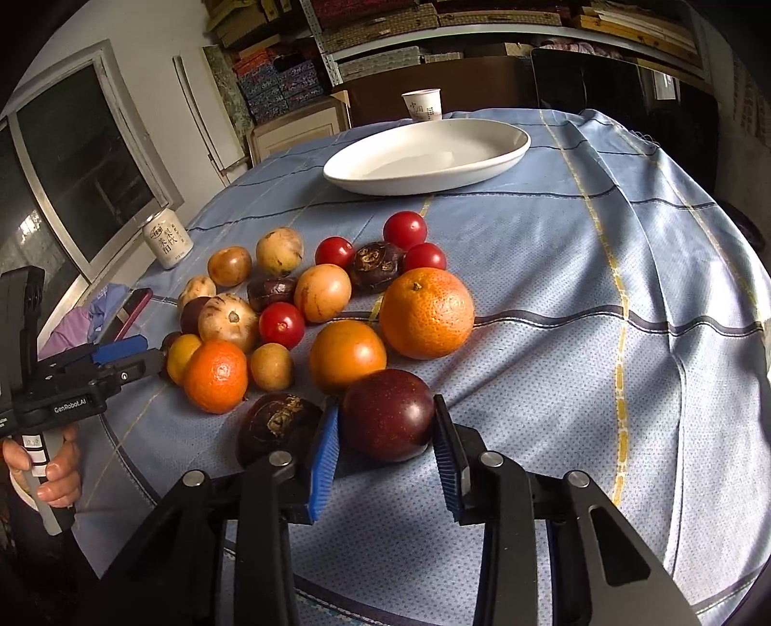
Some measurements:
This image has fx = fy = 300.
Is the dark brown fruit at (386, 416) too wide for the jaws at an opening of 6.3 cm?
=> no
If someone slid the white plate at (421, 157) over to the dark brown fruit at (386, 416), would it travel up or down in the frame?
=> down
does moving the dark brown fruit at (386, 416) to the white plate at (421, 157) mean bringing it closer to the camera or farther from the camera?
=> farther
